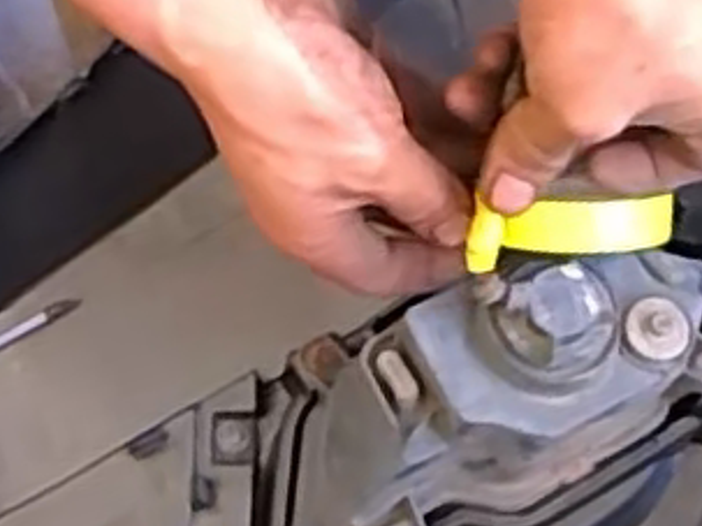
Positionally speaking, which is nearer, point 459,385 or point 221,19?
point 221,19

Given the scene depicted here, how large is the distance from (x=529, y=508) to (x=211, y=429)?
148mm

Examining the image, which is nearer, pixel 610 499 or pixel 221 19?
pixel 221 19

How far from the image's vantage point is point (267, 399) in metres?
0.620

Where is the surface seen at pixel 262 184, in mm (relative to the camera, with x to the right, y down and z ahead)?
(-28, -25, 441)

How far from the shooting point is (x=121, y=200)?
67.0 cm

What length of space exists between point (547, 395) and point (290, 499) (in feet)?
0.491

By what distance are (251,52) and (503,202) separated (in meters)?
0.100

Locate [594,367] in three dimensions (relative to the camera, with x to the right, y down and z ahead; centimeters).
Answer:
(8.6, 3.7, 48.0)

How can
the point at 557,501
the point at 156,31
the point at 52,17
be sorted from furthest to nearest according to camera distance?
the point at 52,17 > the point at 557,501 > the point at 156,31

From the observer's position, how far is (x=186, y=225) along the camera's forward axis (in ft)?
2.210

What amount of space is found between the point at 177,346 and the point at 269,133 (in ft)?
0.872

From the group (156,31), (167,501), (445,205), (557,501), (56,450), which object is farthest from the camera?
(56,450)

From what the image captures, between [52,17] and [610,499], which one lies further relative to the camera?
[52,17]

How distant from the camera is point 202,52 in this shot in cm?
40.5

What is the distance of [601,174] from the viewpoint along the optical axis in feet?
1.493

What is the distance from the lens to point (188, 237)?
0.673 meters

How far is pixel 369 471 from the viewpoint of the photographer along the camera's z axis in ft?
1.679

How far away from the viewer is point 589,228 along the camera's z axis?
461 mm

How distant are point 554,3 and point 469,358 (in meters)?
0.152

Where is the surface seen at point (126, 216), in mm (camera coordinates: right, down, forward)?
(-109, -22, 681)

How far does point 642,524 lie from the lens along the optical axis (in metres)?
0.560

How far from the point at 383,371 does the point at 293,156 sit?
0.350 ft
